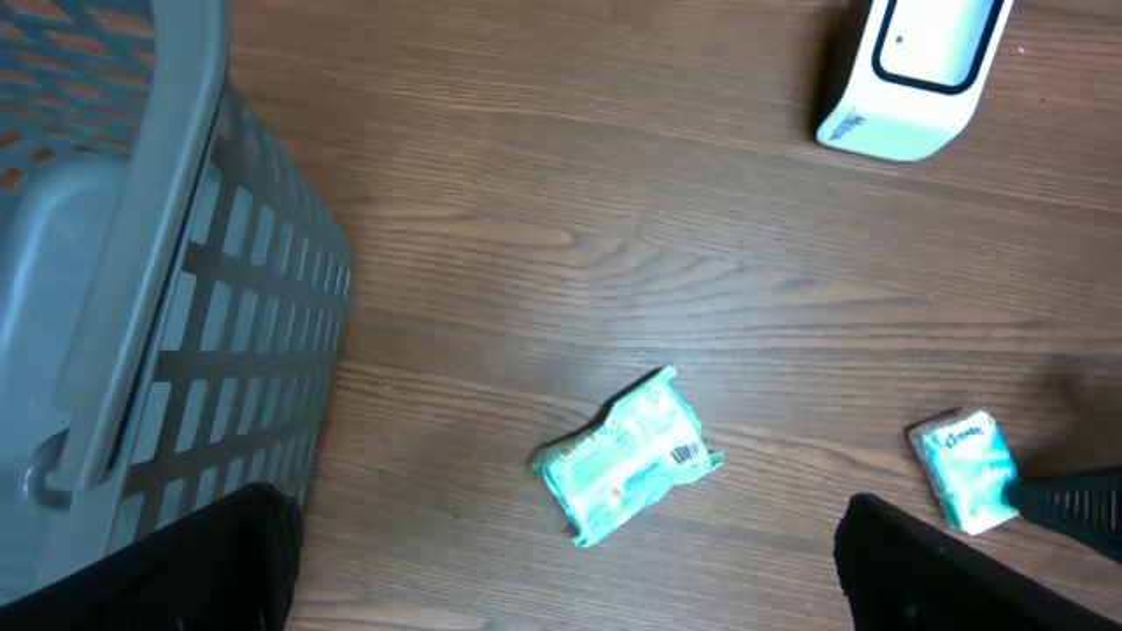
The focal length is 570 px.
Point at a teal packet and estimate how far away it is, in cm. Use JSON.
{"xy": [609, 470], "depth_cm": 38.3}
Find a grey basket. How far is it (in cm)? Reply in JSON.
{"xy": [165, 353], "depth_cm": 17.5}
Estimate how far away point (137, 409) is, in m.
0.16
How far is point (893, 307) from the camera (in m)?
0.43
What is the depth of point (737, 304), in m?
0.43
